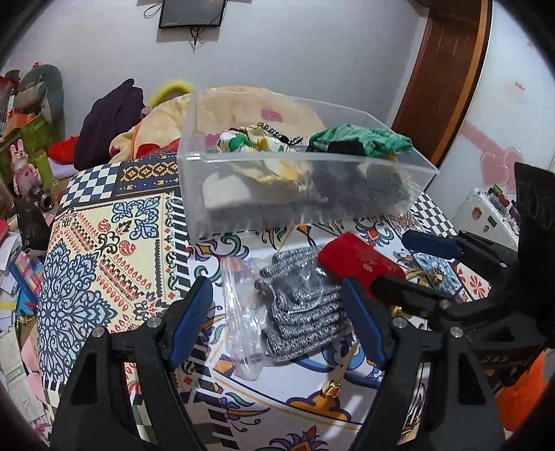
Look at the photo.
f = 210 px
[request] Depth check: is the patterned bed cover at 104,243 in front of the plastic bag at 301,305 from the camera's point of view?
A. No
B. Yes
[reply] A. No
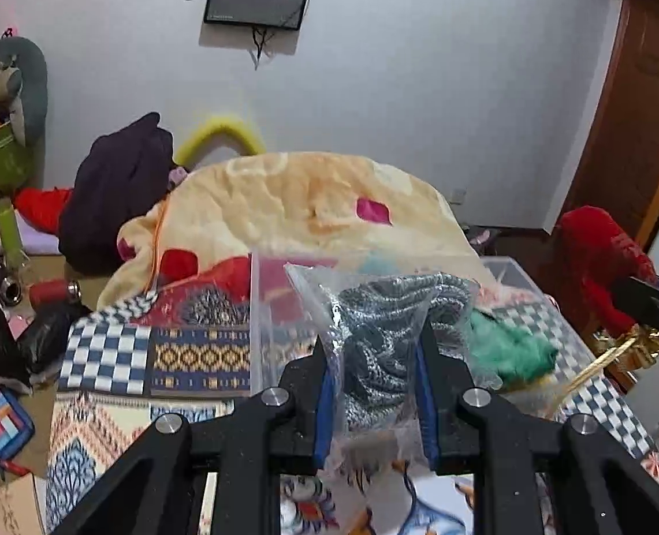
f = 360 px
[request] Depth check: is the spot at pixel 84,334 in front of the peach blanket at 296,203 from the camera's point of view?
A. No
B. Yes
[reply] B. Yes
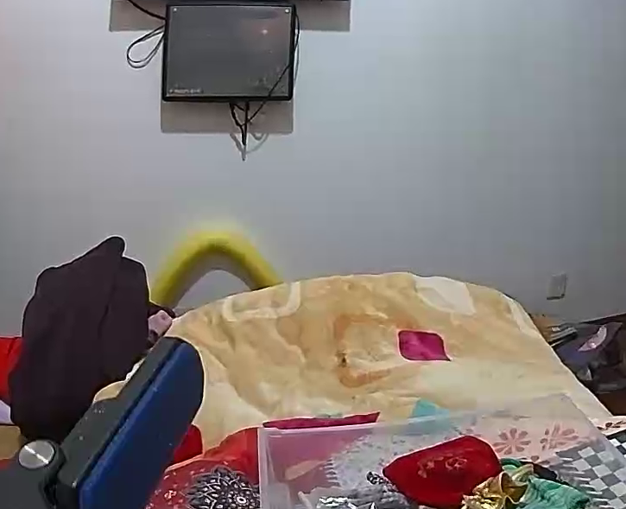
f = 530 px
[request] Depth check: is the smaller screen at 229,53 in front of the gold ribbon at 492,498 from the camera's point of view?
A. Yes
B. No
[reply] B. No
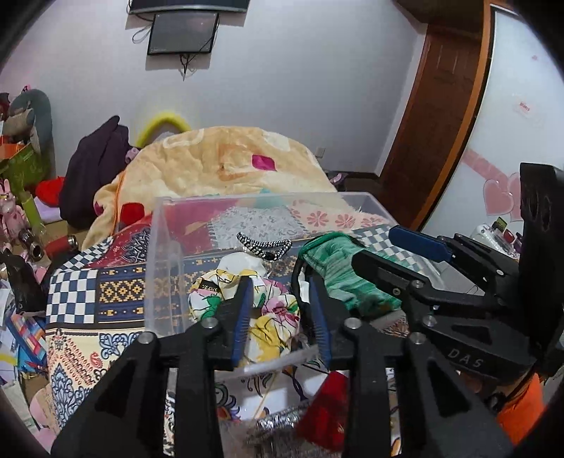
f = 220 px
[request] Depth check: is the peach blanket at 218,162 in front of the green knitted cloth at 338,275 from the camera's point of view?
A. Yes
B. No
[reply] B. No
